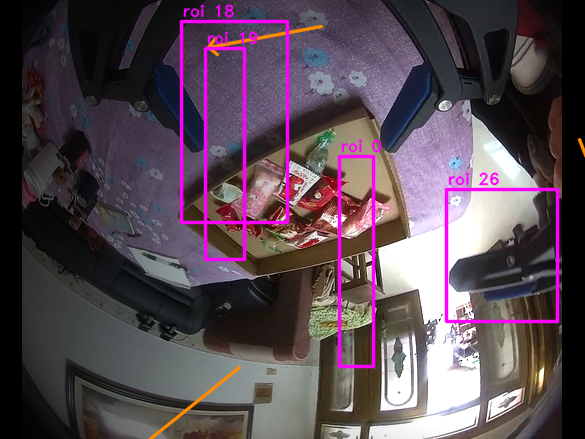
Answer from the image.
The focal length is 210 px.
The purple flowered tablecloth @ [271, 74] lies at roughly 17.0 cm from the camera.
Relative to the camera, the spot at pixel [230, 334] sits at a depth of 137.1 cm.
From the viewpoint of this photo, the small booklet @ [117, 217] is 36.3 cm away.
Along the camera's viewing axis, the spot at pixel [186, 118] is 8.3 cm out.
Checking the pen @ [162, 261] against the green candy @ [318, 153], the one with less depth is the green candy.
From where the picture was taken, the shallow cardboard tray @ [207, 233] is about 32.9 cm away.
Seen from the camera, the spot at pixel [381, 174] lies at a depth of 24.4 cm.
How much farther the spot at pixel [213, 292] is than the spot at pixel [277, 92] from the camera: 123.9 cm.
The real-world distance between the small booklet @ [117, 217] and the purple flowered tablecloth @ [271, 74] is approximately 47.0 cm.
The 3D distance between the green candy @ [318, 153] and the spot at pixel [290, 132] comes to 3.9 cm.
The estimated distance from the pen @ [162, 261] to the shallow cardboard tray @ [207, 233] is 30.0 cm.
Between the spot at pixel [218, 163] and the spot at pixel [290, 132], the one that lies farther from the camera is the spot at pixel [218, 163].
